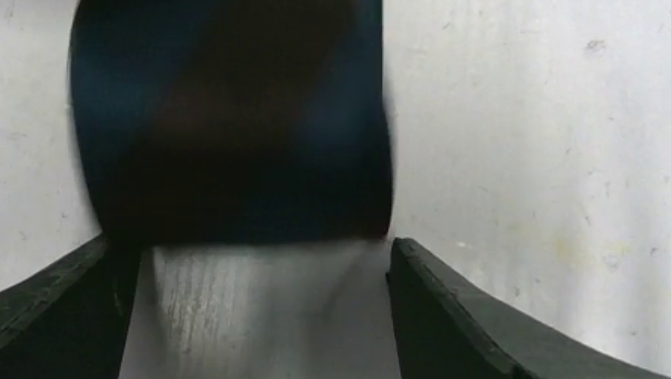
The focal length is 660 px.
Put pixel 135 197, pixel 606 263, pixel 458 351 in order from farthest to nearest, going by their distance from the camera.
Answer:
1. pixel 606 263
2. pixel 135 197
3. pixel 458 351

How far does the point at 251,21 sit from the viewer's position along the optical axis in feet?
0.44

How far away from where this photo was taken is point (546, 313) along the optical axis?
0.16 m

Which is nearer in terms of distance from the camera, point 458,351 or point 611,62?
point 458,351

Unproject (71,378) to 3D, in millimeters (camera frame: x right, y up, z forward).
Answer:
(-43, -31, 104)

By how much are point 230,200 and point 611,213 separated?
0.09 meters

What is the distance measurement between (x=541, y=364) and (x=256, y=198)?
78 mm

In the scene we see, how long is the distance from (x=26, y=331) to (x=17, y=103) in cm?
8.9

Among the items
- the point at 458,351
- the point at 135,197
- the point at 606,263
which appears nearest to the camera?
the point at 458,351

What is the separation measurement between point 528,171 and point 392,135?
34 millimetres

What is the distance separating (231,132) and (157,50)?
0.02 m

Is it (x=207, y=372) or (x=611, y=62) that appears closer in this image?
(x=207, y=372)

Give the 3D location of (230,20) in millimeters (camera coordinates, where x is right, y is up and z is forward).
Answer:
(-22, 35, 132)

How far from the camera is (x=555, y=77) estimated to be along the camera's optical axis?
16.9 cm

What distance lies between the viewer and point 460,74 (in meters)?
0.17

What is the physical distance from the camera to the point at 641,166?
166 mm

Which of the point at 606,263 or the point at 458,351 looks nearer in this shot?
the point at 458,351

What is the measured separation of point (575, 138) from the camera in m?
0.17

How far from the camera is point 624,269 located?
0.16 meters

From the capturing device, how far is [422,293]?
4.50 inches

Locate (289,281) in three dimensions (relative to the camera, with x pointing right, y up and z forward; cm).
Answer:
(-1.1, -2.1, 15.3)

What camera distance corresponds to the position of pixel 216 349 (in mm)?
149
